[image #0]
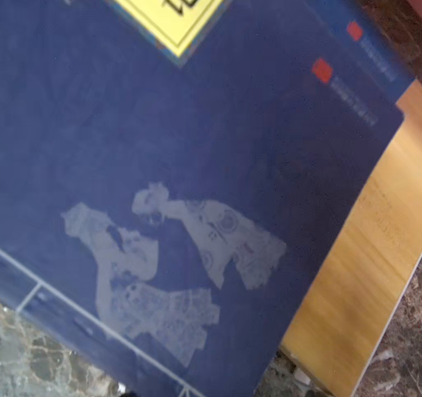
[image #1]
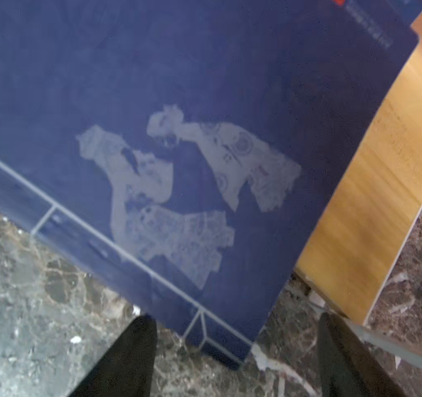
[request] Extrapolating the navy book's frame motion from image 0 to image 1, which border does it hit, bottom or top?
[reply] top
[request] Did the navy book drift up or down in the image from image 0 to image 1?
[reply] up
